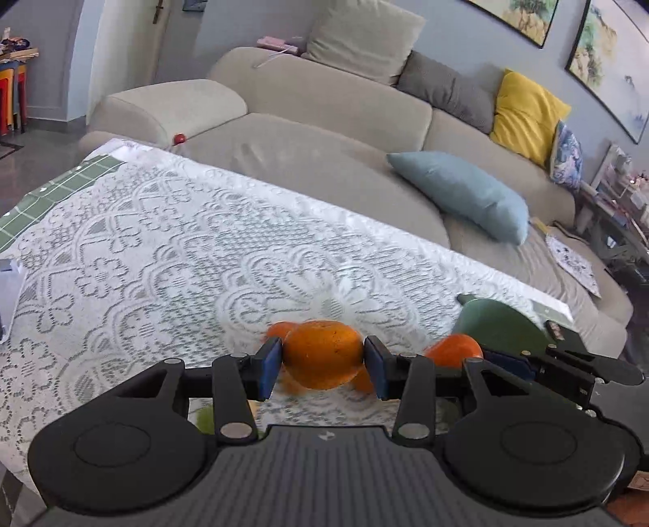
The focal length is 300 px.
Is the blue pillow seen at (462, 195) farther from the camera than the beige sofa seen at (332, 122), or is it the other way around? The beige sofa
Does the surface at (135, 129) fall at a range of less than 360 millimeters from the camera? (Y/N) N
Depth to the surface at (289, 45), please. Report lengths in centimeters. 107.5 centimeters
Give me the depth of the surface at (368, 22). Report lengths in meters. 0.956 meters
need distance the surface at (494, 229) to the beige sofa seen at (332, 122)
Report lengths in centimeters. 76.8 centimeters
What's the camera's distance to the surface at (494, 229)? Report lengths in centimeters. 71.0 centimeters
